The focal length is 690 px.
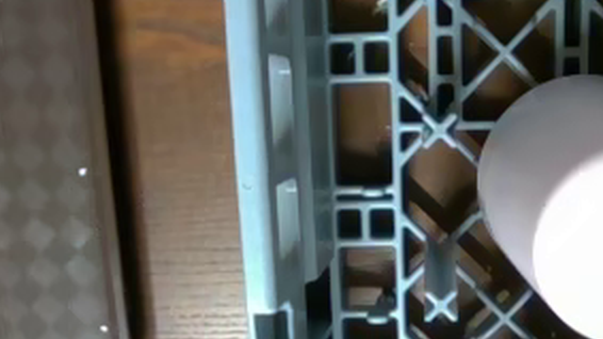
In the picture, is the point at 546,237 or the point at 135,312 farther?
the point at 135,312

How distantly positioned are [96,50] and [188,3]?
4.4 cm

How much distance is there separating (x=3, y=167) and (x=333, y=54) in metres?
0.157

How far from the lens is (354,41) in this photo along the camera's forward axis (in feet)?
0.920

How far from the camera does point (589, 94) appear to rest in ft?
0.681

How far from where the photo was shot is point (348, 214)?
0.956 ft

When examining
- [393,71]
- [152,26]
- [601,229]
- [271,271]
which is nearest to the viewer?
[601,229]

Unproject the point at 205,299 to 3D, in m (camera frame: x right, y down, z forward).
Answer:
(-0.043, 0.060, 0.321)

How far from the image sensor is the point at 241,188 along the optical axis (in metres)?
0.207

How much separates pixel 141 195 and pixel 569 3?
0.651 ft

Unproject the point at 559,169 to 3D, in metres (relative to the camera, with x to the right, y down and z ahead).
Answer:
(0.067, 0.000, 0.172)

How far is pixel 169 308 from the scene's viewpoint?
32.5 centimetres

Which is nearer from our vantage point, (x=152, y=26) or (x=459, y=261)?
(x=459, y=261)

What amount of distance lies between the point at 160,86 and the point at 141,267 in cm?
8.2

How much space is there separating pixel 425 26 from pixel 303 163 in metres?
0.080

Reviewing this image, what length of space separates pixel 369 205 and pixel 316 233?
0.032 m

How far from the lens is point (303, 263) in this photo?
248 mm

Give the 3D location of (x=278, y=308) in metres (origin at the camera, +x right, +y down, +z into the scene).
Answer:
(-0.007, 0.043, 0.213)

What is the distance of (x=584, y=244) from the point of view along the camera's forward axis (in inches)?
6.50

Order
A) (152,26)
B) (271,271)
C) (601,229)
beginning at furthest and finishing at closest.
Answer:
(152,26)
(271,271)
(601,229)

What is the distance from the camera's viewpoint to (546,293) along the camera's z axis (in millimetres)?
171

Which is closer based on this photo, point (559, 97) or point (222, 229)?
point (559, 97)

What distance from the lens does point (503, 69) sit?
274mm
